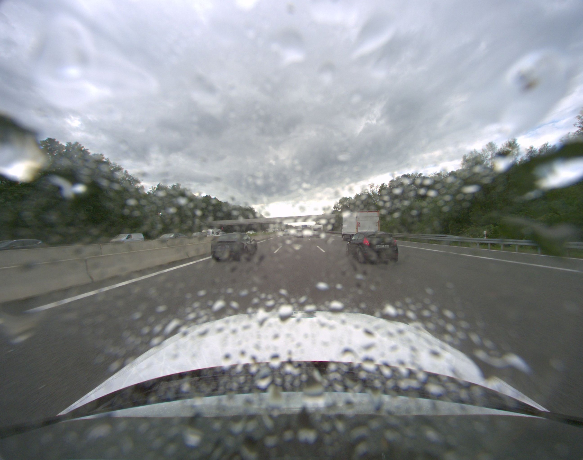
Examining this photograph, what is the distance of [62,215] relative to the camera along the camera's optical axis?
37547 mm

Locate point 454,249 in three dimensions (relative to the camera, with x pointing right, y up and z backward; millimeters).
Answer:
(10964, -1417, -15064)

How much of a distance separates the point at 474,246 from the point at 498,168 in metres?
8.04

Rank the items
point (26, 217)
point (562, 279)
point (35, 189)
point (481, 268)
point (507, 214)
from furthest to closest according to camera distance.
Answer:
point (35, 189), point (26, 217), point (507, 214), point (481, 268), point (562, 279)

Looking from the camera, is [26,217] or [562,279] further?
[26,217]

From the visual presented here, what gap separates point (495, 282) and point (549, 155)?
2098 centimetres

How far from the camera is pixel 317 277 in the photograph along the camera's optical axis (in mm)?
6875

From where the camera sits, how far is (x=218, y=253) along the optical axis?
937 cm

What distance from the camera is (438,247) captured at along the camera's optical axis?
659 inches

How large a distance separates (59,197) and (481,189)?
197ft

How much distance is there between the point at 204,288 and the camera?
575 cm

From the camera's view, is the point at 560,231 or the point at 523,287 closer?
the point at 523,287

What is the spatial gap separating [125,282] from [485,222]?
25751mm

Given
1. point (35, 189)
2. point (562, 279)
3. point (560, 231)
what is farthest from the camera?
point (35, 189)

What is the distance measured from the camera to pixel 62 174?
37.5m

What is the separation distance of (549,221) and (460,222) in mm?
8152

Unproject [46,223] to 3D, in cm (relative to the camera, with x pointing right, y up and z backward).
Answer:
(-4058, 86, -3560)

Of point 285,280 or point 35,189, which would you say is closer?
point 285,280

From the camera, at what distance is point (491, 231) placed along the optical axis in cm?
1850

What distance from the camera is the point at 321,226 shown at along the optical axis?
140ft

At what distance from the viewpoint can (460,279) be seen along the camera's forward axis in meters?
6.36

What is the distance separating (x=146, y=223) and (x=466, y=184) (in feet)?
230

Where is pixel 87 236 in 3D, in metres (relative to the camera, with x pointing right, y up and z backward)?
(-38.95, -1.43, -40.87)
